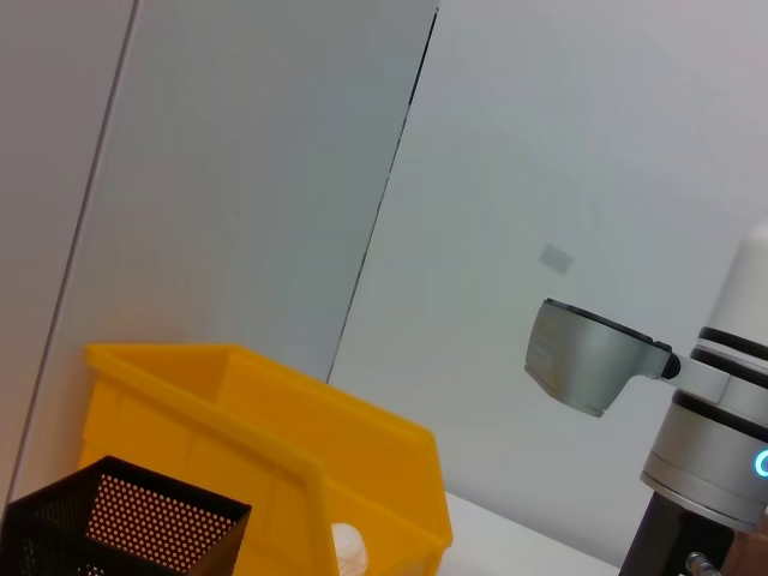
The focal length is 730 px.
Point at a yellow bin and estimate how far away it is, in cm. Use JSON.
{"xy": [220, 419], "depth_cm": 40.7}
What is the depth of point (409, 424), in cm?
50.6
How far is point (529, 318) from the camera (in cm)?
75.6
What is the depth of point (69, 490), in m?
0.31
